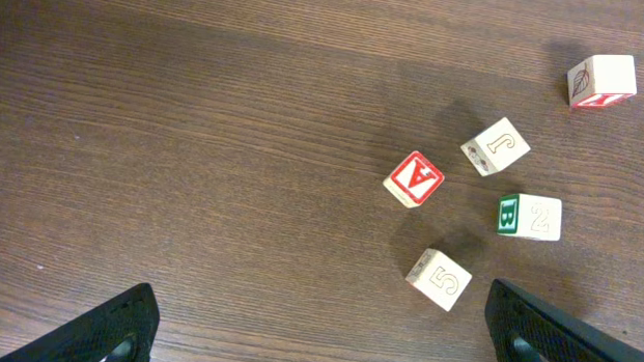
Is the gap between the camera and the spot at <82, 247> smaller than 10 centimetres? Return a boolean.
False
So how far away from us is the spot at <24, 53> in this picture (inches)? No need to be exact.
Approx. 12 inches.
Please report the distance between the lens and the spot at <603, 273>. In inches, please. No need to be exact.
Approx. 10 inches.
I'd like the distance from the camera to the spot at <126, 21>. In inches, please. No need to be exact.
Approx. 12 inches.
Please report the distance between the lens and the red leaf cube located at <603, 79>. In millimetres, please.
Approx. 252 millimetres.
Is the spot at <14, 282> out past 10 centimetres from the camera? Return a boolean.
True
